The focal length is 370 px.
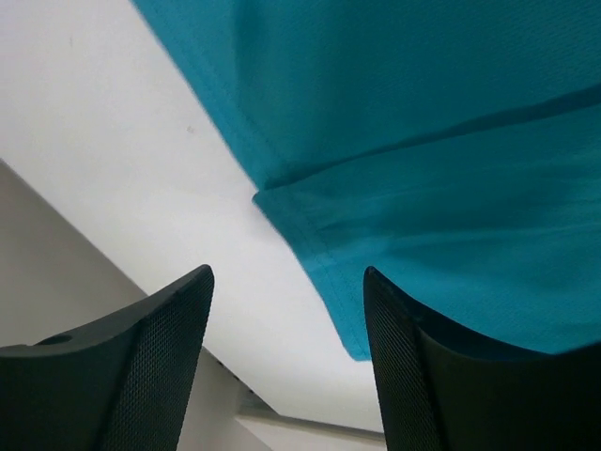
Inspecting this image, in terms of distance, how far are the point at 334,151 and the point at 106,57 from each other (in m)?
0.10

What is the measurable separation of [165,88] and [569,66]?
13.2 centimetres

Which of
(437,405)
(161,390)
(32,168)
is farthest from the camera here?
(32,168)

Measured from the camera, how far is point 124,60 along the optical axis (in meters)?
0.14

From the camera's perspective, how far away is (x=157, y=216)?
0.21 metres

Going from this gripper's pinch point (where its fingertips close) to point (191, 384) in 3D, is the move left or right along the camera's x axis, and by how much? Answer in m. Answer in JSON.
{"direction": "left", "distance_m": 0.030}

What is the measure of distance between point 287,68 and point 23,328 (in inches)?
11.09

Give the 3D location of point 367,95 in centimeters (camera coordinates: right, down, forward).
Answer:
(2.1, -4.2, 11.7)

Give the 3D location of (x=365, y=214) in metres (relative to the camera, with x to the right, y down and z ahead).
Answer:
(0.027, -0.006, 0.151)

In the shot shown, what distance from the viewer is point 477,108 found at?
108 mm

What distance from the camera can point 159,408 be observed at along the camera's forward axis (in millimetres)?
93

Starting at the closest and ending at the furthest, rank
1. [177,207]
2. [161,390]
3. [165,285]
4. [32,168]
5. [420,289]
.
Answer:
[161,390] → [420,289] → [177,207] → [32,168] → [165,285]

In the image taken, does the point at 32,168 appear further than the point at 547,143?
Yes

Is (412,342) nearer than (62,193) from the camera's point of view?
Yes

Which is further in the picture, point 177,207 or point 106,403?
point 177,207

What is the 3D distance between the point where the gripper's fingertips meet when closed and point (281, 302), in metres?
0.08

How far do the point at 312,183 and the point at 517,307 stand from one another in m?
0.10

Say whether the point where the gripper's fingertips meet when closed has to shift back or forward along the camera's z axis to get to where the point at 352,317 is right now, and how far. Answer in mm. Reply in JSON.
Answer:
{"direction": "forward", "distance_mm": 58}

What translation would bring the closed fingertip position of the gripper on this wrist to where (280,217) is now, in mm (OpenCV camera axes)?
(-3, -22, 22)

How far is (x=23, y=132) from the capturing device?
7.79 inches

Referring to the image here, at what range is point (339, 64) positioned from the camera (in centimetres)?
11.3

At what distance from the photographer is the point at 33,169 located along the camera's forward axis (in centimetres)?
22.1

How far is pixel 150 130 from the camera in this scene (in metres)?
0.16

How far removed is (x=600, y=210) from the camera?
0.378 ft

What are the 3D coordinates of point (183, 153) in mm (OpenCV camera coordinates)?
(-53, -34, 166)

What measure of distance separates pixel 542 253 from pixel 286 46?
0.12m
